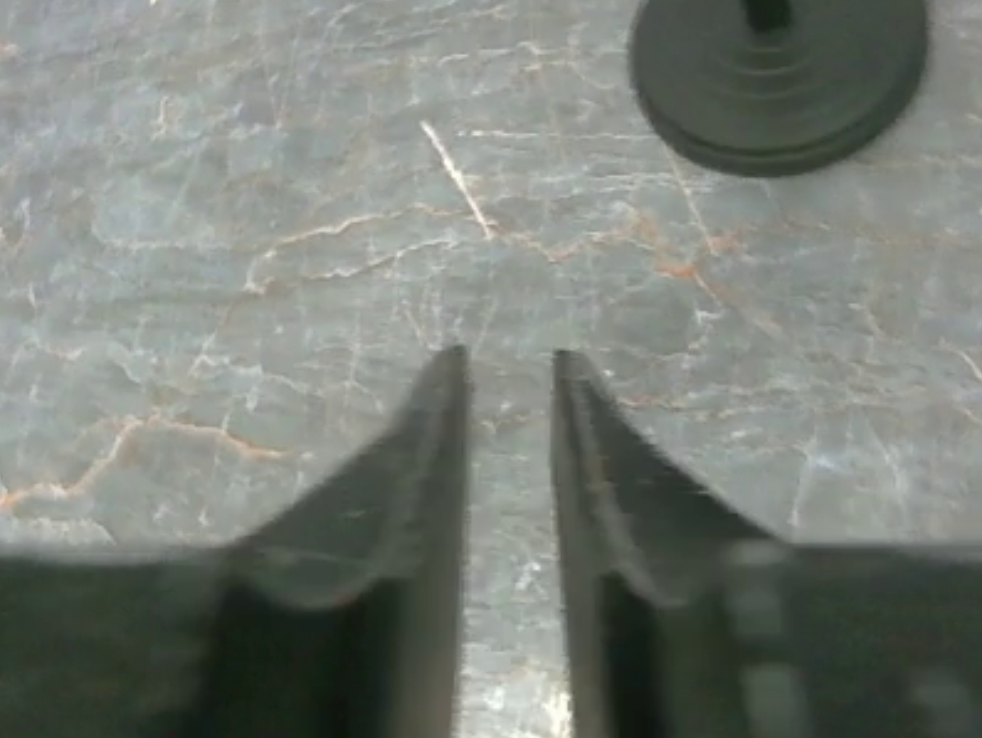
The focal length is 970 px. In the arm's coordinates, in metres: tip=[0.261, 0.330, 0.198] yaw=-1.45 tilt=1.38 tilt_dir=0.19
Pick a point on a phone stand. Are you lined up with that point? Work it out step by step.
Phone stand: pixel (778, 53)
Where the gripper would land, going straight down: (723, 571)
Gap right in the picture ≈ 0.042 m
Gap up in the picture ≈ 0.172 m
Picture right, in the arm's axes = (cos(yaw), sin(yaw)) = (cos(-1.45), sin(-1.45)) = (0.121, -0.993)
Picture up, in the arm's axes = (-sin(yaw), cos(yaw)) = (0.993, 0.121)
Move = gap right × picture right + gap up × picture up = 0.042 × (0.121, -0.993) + 0.172 × (0.993, 0.121) = (0.176, -0.021) m
Goal = tip + move = (0.261, 0.330) + (0.176, -0.021) = (0.437, 0.309) m
Distance to move = √(0.176² + (-0.021)²) = 0.177 m
Lined up (within 0.02 m)? 0.177 ≥ 0.02, so no
